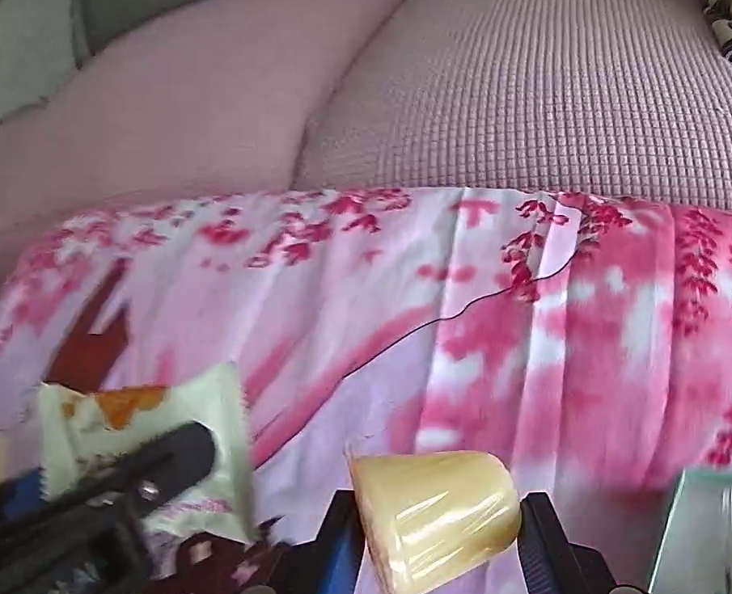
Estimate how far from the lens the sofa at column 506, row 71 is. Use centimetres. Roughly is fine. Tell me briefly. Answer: The depth is 36 centimeters.
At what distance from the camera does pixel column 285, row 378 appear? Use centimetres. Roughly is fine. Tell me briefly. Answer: It's 26 centimeters away.
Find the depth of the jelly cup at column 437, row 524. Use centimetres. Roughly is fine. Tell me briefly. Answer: 10 centimeters, roughly.
